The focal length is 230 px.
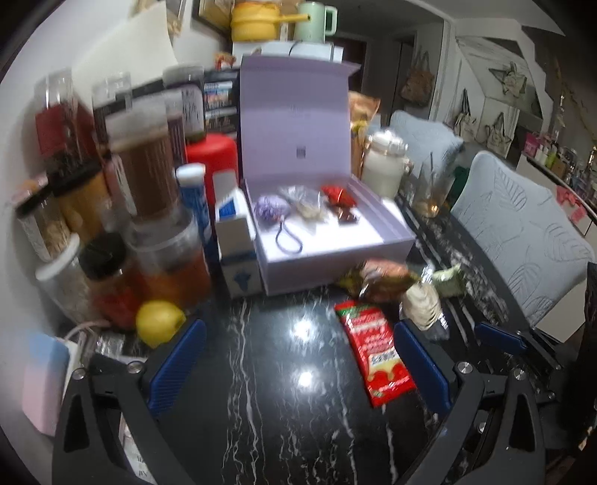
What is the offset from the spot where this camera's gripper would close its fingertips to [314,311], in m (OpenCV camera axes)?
(0.022, 0.037, 0.143)

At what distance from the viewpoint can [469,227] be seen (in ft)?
1.616

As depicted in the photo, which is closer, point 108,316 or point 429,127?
point 108,316

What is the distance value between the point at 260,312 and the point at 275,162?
0.277m

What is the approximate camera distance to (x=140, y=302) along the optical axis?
21.2 centimetres

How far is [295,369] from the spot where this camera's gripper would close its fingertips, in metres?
0.122

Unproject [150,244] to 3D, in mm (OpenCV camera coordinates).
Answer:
(-137, -8, 184)

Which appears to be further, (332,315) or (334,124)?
(334,124)

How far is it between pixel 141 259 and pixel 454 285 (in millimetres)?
400

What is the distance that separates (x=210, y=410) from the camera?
172 mm

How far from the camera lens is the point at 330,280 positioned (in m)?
0.303

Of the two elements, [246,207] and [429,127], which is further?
[429,127]

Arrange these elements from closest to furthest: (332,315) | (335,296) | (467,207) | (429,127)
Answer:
(332,315) < (335,296) < (467,207) < (429,127)

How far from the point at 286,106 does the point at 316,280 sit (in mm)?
322

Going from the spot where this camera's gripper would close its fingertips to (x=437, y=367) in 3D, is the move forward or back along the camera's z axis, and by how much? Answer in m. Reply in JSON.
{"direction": "back", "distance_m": 0.064}

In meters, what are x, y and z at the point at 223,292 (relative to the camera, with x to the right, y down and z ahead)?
(-0.095, 0.051, 0.282)

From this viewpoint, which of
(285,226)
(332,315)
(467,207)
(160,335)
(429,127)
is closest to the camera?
(160,335)

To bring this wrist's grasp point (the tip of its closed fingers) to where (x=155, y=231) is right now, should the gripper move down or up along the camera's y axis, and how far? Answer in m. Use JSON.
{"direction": "up", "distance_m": 0.054}

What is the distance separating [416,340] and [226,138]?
33.9cm

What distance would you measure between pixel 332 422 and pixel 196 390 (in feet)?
0.454

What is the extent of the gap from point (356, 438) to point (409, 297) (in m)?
0.179

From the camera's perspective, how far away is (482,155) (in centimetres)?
42.7

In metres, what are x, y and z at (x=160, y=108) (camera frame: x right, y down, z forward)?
(-0.115, -0.121, 0.138)

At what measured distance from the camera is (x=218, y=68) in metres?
0.293

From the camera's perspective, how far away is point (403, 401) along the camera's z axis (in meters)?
0.188

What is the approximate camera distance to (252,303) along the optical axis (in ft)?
0.902

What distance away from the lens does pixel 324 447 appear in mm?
154
